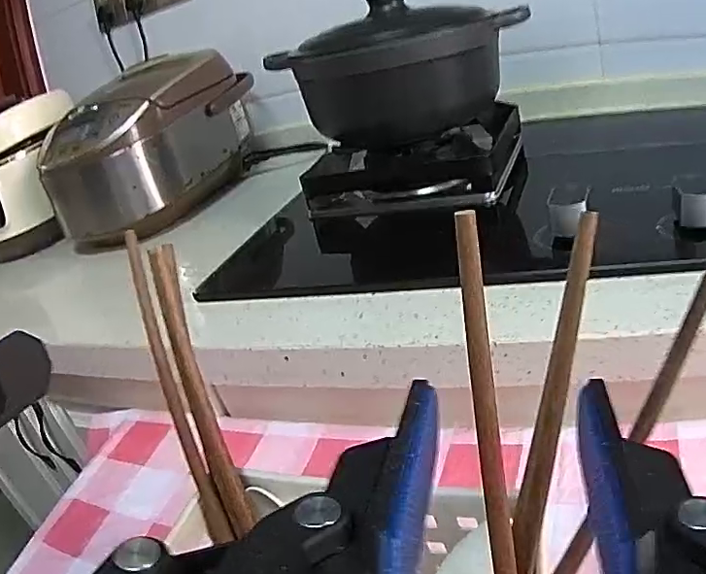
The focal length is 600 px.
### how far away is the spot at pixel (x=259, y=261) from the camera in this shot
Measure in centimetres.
59.1

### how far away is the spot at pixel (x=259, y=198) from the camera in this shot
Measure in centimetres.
80.4

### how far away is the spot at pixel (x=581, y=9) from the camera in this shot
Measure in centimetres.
76.2

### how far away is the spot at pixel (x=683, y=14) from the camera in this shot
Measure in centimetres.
70.5

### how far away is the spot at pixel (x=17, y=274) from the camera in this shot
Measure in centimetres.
85.7

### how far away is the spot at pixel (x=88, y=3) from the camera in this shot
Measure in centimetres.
106.5

